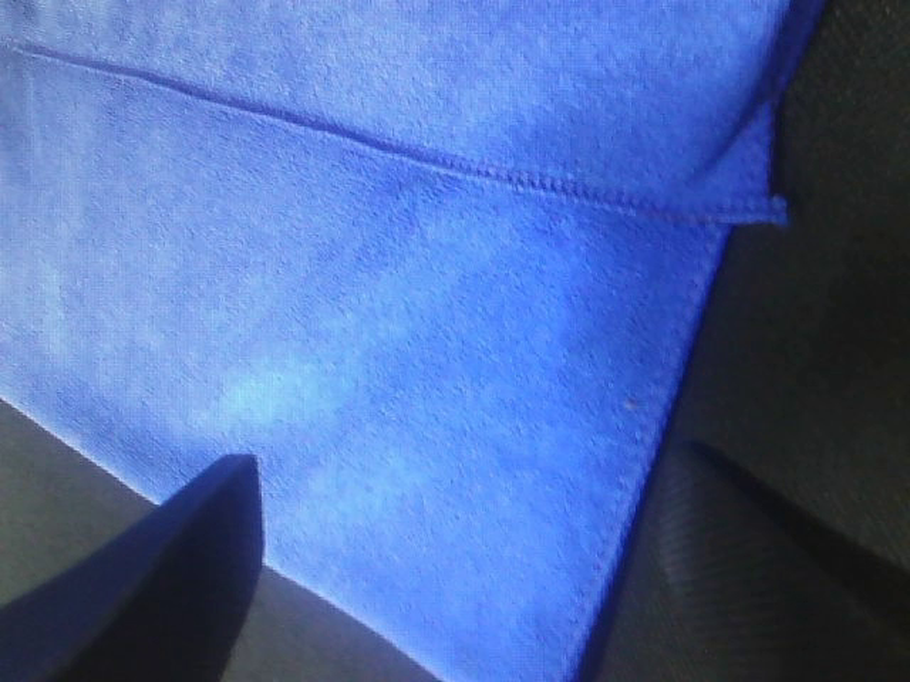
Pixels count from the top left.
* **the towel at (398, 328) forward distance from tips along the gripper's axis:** 9.7cm.
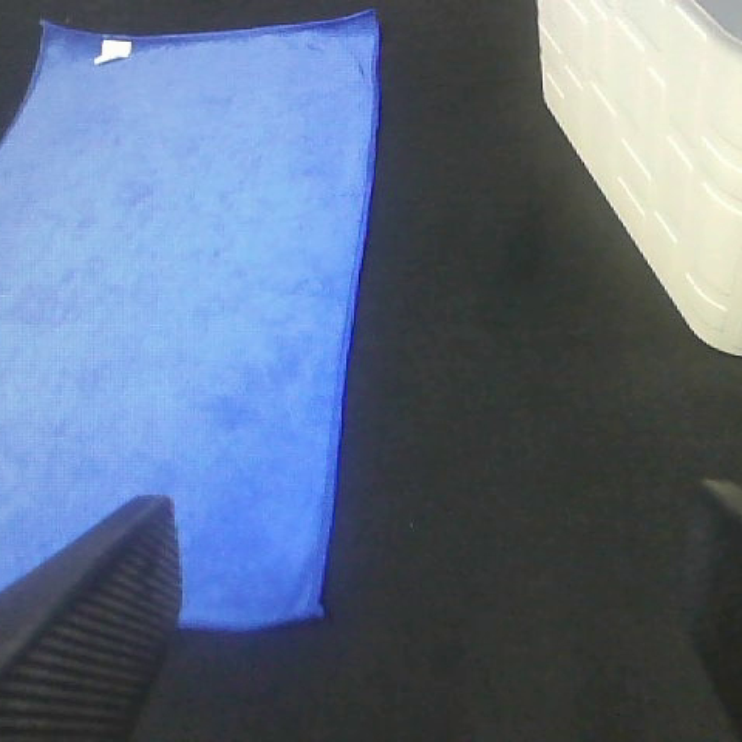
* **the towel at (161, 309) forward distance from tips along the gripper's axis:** 38.6cm.
